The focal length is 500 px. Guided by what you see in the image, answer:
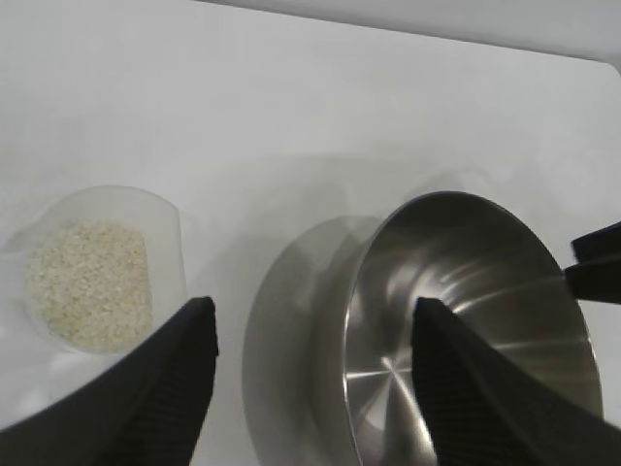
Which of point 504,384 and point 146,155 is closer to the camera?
point 504,384

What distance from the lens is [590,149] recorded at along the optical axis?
24.15 inches

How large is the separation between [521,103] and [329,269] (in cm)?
34.2

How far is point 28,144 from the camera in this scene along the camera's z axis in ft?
0.90

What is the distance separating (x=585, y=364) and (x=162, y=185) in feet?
0.94

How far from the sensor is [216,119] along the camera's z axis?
34.5cm

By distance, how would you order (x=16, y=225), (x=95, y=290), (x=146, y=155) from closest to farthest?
1. (x=95, y=290)
2. (x=16, y=225)
3. (x=146, y=155)

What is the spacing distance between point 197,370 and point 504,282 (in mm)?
297

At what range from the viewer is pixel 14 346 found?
245mm

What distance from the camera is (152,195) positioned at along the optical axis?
303 mm

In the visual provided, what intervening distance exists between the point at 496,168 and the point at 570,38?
0.809ft

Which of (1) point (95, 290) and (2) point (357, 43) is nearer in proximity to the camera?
(1) point (95, 290)

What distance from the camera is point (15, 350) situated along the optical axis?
245mm

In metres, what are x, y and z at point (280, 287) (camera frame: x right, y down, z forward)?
(-0.024, 0.045, 0.334)

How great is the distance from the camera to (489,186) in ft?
1.59

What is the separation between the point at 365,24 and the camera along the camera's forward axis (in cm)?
47.6

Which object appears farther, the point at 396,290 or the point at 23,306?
the point at 396,290

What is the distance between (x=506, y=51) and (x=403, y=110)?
21.5 centimetres

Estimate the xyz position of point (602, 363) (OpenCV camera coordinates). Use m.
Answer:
(0.270, 0.136, 0.478)

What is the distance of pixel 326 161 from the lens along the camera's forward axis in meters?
0.39

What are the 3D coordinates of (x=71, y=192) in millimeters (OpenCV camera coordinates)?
(-135, -15, 278)

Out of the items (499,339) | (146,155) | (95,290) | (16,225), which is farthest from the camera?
(499,339)
